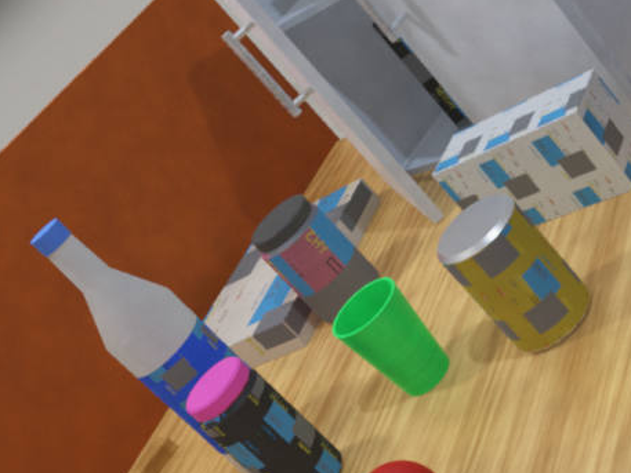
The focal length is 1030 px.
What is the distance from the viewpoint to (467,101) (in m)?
1.093

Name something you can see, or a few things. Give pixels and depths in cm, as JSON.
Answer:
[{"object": "jar", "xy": [265, 433], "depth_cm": 84.1}, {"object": "box", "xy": [548, 152], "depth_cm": 89.0}, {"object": "cup", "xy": [391, 337], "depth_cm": 84.8}]

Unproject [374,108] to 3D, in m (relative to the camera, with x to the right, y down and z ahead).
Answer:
(0.075, -0.163, 1.300)

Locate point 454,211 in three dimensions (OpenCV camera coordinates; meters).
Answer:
(0.152, -0.027, 1.114)

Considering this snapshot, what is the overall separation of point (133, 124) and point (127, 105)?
0.091 feet

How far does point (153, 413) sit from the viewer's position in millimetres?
1267

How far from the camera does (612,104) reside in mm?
891

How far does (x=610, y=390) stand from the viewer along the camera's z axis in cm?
70.5

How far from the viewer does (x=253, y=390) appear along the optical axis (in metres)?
0.839

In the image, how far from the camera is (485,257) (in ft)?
2.479

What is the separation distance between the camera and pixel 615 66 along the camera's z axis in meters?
0.949

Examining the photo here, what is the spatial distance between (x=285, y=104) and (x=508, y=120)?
25.7 centimetres

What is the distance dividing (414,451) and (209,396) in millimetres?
170

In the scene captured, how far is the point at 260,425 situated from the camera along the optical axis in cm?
83.8
